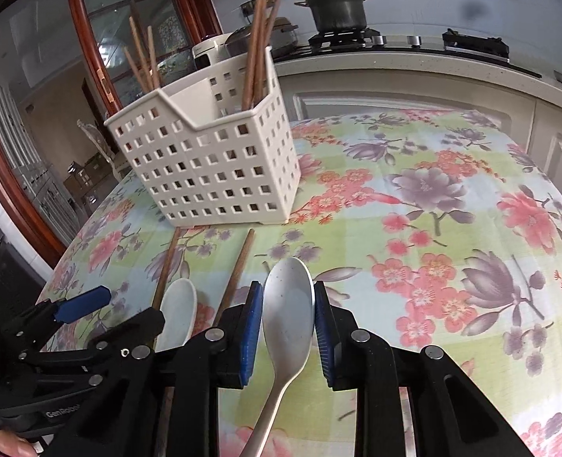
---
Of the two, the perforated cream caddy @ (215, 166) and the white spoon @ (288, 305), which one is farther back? the perforated cream caddy
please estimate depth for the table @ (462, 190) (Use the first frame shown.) approximately 19.1 cm
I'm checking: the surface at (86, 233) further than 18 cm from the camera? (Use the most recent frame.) yes
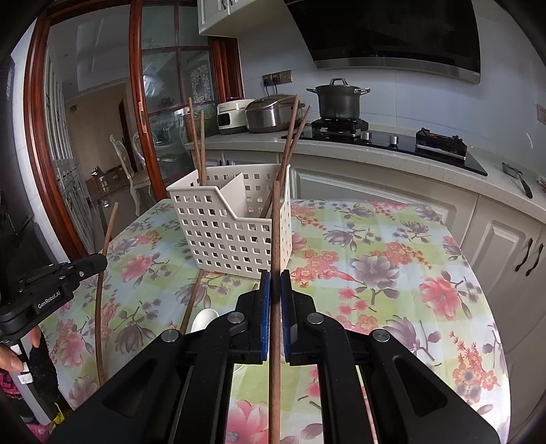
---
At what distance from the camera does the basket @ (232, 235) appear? approximately 26.4 cm
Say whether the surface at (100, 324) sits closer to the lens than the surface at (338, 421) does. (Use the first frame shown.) no
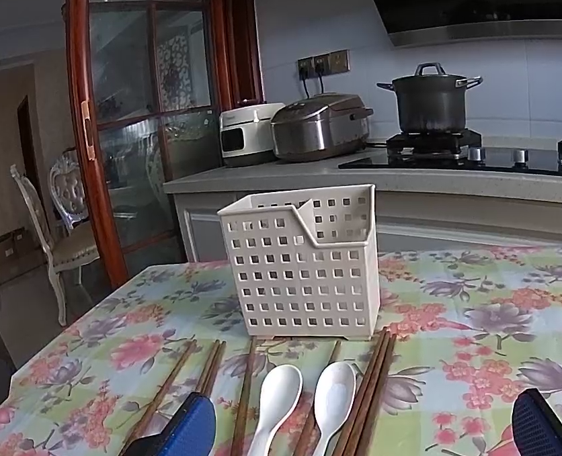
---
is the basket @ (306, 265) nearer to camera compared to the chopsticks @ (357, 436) no
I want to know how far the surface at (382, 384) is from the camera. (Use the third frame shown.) approximately 33.4 cm
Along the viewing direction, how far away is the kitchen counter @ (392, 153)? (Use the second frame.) approximately 52.6 cm
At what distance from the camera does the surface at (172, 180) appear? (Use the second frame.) approximately 142.6 cm
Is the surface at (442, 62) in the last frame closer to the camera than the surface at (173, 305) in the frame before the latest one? no
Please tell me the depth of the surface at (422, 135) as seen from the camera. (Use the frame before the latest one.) approximately 58.1 cm
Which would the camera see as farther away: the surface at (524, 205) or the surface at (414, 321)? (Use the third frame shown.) the surface at (524, 205)
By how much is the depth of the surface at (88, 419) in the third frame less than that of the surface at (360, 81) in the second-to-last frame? 54.6 cm
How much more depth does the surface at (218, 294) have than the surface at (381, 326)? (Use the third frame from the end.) approximately 5.3 cm
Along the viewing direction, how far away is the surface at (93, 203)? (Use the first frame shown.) approximately 308.6 cm
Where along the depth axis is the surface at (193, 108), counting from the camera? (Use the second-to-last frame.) approximately 135.1 cm
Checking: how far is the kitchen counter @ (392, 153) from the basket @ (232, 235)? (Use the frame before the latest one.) approximately 53.0 cm
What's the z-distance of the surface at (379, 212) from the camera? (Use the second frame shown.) approximately 43.7 cm
